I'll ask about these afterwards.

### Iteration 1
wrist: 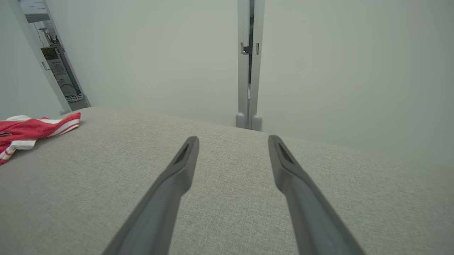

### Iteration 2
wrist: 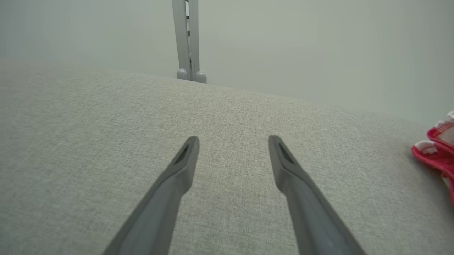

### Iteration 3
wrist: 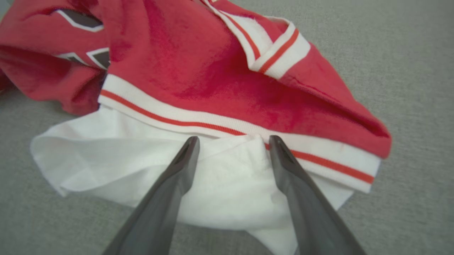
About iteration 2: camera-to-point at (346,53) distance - 20.0 inches
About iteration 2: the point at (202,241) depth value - 4.6 inches
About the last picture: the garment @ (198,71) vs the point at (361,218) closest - The point at (361,218)
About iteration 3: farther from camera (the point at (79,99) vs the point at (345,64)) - The point at (345,64)
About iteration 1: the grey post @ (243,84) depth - 25.8 inches
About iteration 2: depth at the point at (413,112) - 22.8 inches
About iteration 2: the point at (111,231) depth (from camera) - 4.6 inches
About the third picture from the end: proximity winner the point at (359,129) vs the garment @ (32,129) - The garment @ (32,129)
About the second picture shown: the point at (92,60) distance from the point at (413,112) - 47.5 inches
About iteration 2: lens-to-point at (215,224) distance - 4.9 inches
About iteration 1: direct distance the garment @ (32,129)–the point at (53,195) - 7.7 inches
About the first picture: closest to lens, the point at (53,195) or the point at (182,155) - The point at (182,155)
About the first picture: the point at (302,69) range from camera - 21.8 inches
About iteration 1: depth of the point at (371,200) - 8.4 inches
